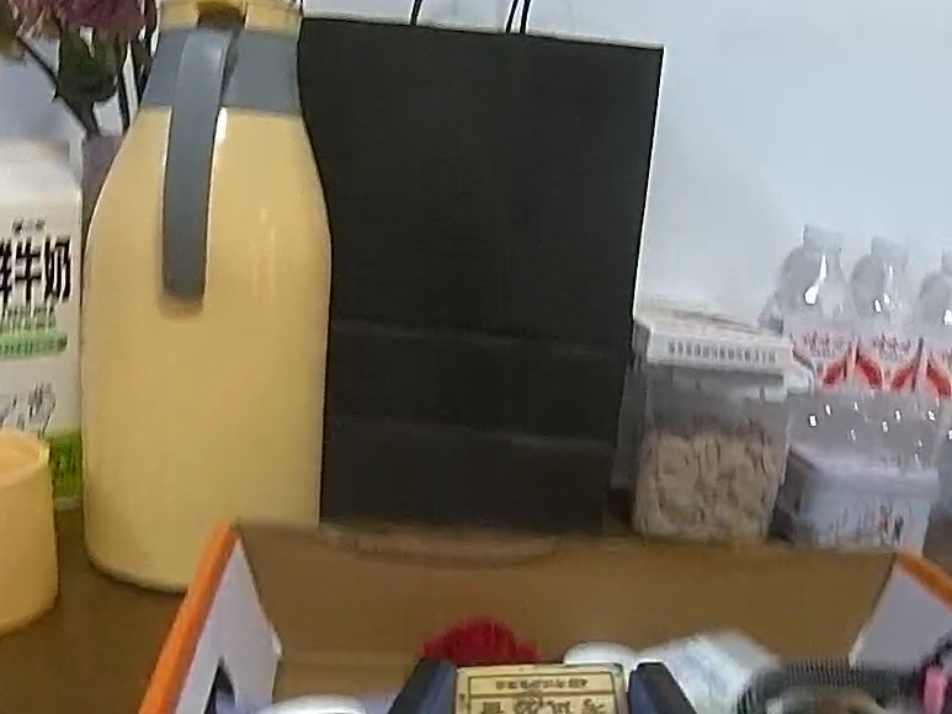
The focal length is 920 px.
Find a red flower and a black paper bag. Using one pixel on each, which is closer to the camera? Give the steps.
Red flower: at (476, 638), depth ≈ 38.1 cm
Black paper bag: at (485, 276), depth ≈ 58.1 cm
Compare the depths: 38.1 < 58.1
Closer to the camera: red flower
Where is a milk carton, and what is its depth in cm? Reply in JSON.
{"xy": [24, 296], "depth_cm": 49.1}
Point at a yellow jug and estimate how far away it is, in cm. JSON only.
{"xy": [205, 361], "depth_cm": 43.1}
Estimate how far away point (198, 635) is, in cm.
29.5
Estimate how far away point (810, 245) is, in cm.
68.7
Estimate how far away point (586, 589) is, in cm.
41.6
